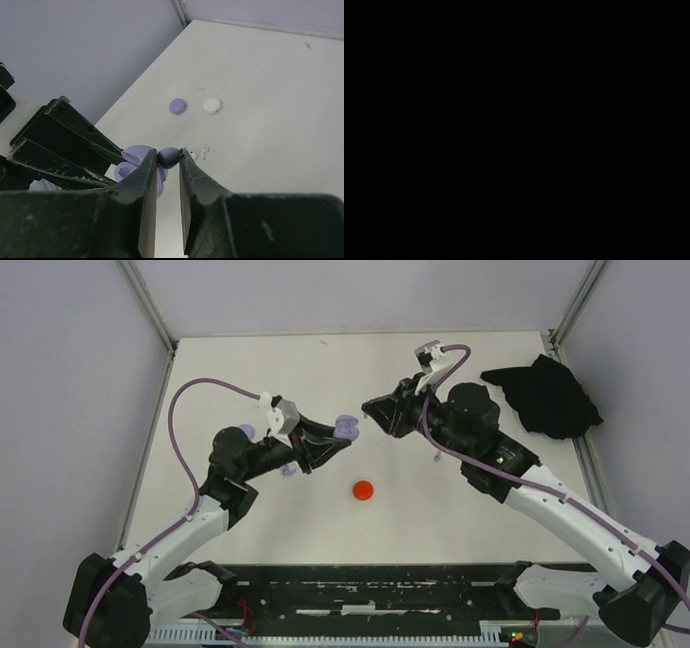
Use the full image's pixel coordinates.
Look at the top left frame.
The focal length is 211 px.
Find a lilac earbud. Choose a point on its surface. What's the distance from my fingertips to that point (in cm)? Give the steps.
Where the fingertips would meet: pixel (169, 153), depth ≈ 14.9 cm
Lilac earbud: pixel (167, 157), depth ≈ 13.9 cm
Ahead = object depth - fingertip depth = 13.9 - 14.9 = -1.0 cm
Right of the fingertips ≈ -0.1 cm
Down from the fingertips ≈ 0.1 cm
Total distance = √(ahead² + right² + down²) = √((-1.0)² + (-0.1)² + 0.1²) = 1.0 cm
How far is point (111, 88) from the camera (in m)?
0.783
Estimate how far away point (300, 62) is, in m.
0.527
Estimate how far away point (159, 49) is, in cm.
84.6
